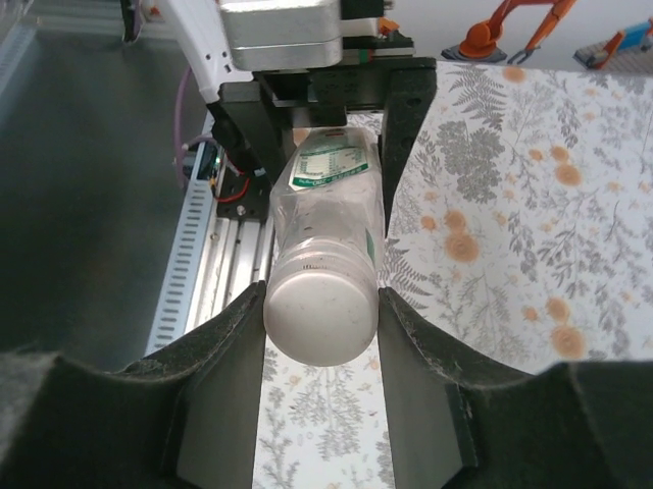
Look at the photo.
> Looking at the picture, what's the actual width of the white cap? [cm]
3.8 centimeters.
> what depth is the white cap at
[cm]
13.4 centimeters.
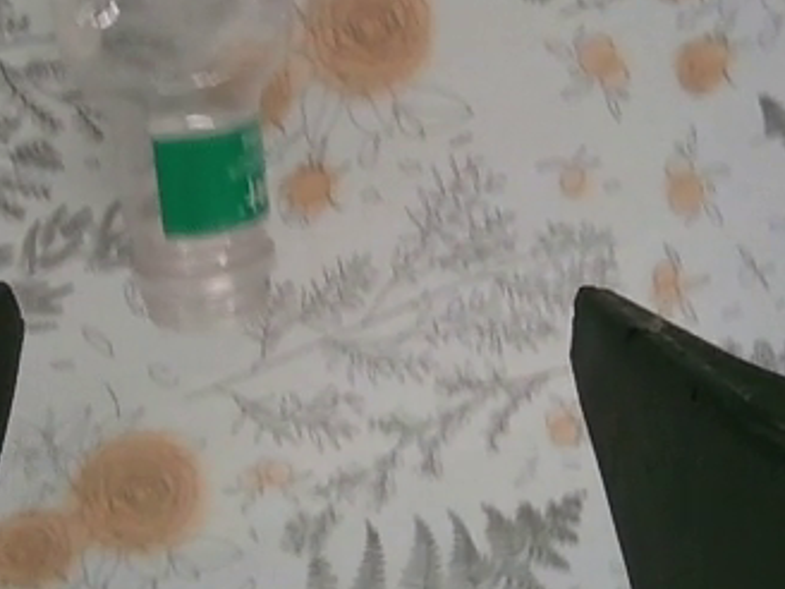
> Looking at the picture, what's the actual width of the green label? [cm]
2.8 centimeters.
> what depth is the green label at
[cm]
24.3 centimeters.
